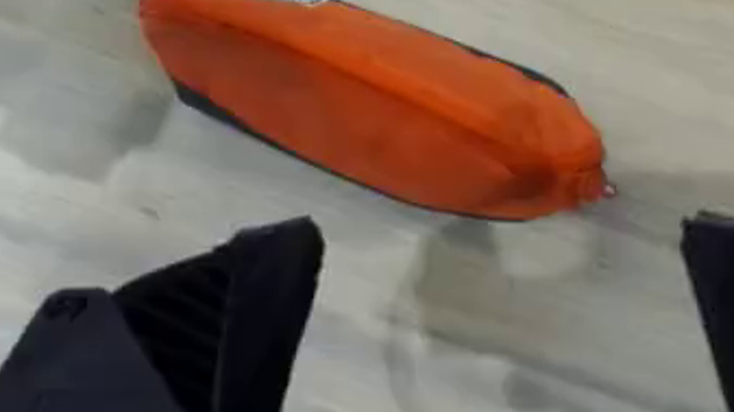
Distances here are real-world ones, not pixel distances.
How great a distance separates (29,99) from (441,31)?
230 millimetres

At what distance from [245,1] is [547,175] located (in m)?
0.161

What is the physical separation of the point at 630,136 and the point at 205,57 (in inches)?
8.84

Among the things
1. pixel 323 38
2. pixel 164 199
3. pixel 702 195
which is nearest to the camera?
pixel 323 38

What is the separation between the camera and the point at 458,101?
0.351 meters

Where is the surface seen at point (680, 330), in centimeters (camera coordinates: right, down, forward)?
(17.3, 6.9, 42.2)

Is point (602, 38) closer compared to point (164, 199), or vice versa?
point (602, 38)

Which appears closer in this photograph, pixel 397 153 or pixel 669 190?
pixel 397 153

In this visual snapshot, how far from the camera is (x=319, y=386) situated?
0.453 m

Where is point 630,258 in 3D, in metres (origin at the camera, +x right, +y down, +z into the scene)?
(0.145, 0.029, 0.425)

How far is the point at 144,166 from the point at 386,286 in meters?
0.149

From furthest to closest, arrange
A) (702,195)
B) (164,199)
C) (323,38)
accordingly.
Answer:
(164,199)
(702,195)
(323,38)

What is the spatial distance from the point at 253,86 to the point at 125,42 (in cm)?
11.3

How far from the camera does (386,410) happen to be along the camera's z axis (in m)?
0.447

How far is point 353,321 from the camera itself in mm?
449

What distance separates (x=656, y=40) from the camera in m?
0.421

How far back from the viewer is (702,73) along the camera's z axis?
0.417 metres

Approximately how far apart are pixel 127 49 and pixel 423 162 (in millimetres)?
198

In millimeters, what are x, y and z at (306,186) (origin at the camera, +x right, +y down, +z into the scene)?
(-32, -11, 452)

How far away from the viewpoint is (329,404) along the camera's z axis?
1.483ft

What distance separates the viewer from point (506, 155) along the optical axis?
353 millimetres

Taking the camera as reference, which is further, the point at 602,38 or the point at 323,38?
the point at 602,38

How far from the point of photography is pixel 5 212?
0.477 meters
